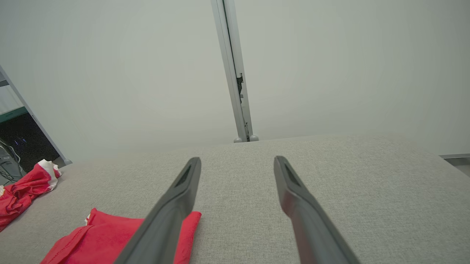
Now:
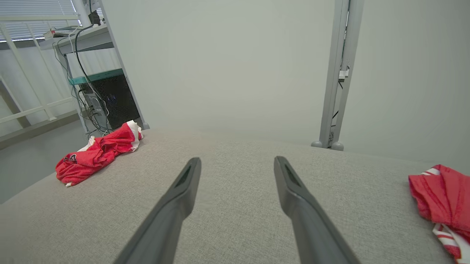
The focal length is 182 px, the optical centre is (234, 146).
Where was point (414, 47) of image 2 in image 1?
[281, 52]
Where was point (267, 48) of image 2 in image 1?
[172, 66]
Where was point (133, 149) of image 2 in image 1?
[51, 187]
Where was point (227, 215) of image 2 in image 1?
[145, 216]
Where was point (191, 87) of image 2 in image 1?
[108, 113]
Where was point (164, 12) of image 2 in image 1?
[61, 44]
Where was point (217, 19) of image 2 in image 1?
[118, 46]
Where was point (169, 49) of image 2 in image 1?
[74, 79]
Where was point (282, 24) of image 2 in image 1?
[179, 45]
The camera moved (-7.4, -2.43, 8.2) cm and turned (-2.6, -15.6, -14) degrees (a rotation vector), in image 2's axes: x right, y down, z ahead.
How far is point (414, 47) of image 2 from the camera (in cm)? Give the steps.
Same point in image 1: (281, 52)
Lens distortion: too large to triangulate
Estimated depth: about 44.4 cm
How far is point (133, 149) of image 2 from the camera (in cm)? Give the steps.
Same point in image 1: (51, 187)
Lens distortion: too large to triangulate
Estimated depth: about 47.1 cm
